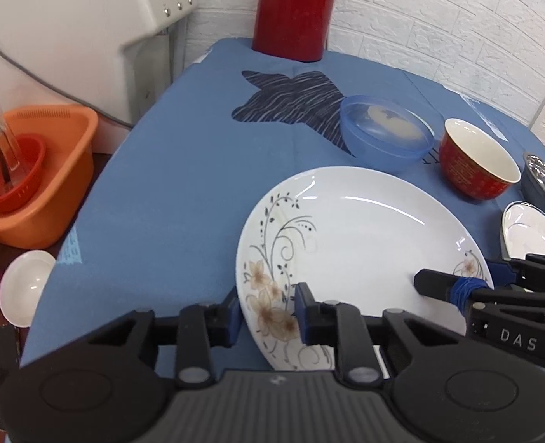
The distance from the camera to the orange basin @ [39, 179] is 395 millimetres.
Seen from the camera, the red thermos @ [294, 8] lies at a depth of 395 millimetres.
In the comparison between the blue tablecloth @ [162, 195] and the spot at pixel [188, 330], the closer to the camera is the spot at pixel [188, 330].
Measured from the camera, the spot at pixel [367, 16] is 476 millimetres away.
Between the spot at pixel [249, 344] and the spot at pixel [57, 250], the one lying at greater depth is the spot at pixel [57, 250].
